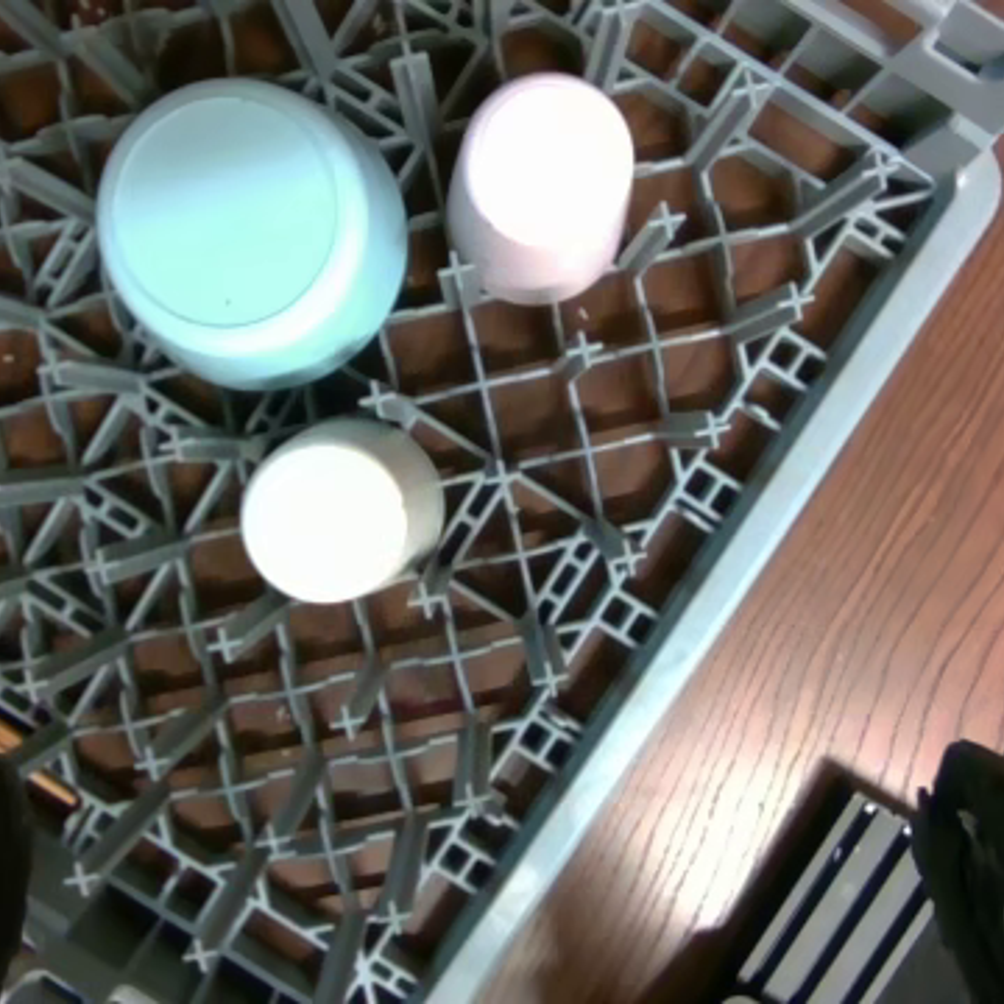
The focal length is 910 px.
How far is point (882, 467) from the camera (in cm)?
41.2
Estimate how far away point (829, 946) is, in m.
0.42
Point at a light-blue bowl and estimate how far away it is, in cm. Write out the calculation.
Pixel: (249, 196)
Edges: (138, 117), (363, 342)
Span in the image = sqrt((363 - 138)^2 + (342 - 117)^2) = 318 px
Real span: about 11.2 cm
Distance from the camera = focal length * real span / span in the image = 910 * 11.2 / 318 = 32.1 cm
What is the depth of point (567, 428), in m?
0.41
